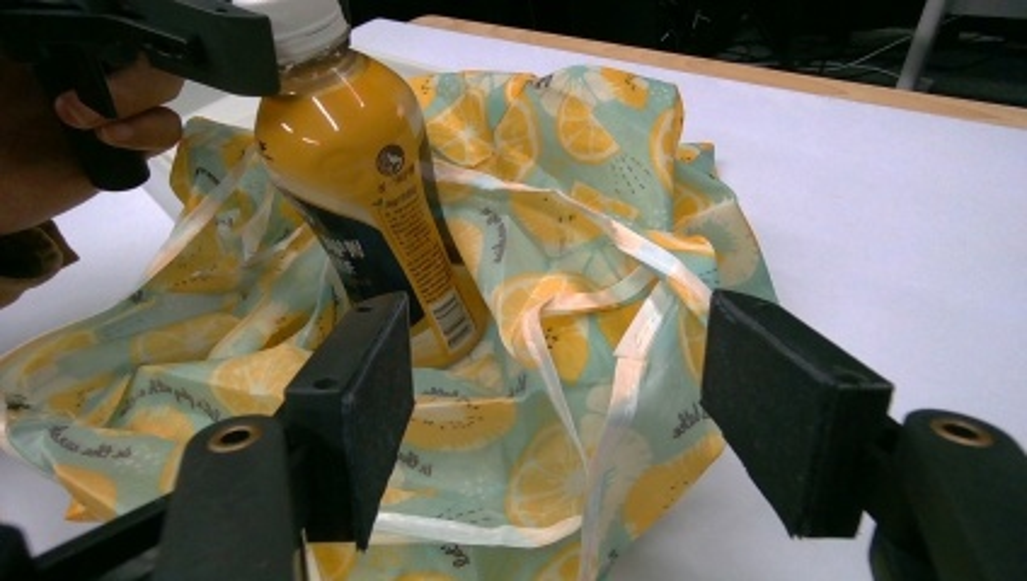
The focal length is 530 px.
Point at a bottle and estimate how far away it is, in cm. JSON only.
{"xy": [340, 134], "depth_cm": 17.1}
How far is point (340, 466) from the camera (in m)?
0.068
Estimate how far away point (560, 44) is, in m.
0.552
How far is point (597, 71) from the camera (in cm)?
21.2
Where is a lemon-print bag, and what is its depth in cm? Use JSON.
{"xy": [567, 359], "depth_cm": 15.6}
